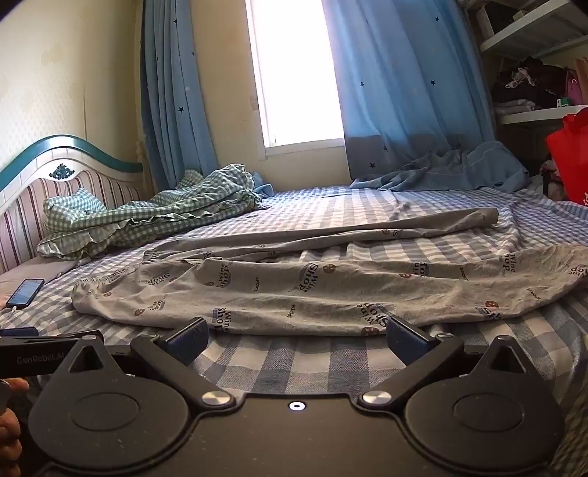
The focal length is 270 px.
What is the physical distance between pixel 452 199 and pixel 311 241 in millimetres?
618

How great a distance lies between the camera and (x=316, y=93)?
1.450 meters

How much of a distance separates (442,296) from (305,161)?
1.405 meters

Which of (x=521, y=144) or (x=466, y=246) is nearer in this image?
(x=466, y=246)

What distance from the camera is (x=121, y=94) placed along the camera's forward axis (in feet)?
4.462

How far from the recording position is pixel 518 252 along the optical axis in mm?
283

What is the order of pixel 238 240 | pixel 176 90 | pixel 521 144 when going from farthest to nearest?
pixel 176 90, pixel 521 144, pixel 238 240

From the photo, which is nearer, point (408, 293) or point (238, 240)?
point (408, 293)

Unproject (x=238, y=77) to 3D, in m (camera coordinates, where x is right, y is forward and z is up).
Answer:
(-0.366, 1.422, 1.081)

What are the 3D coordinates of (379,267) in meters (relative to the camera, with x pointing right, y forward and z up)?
(0.106, 0.346, -0.021)

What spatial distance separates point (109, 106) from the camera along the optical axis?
4.165 ft

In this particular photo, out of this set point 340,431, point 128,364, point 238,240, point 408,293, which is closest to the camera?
point 340,431

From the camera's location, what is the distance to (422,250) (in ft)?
1.452

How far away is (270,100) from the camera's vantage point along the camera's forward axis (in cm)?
150.3

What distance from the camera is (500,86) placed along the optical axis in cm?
99.0

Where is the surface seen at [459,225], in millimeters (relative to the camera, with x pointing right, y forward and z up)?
(334, 498, 54)

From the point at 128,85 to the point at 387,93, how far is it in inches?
68.72

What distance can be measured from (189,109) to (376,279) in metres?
1.604

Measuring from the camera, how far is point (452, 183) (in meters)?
1.103

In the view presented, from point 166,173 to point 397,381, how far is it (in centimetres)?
175.8

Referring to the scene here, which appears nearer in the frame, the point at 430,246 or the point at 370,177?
the point at 430,246

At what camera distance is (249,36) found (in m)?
1.321

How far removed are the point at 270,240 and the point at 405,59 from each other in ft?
4.716
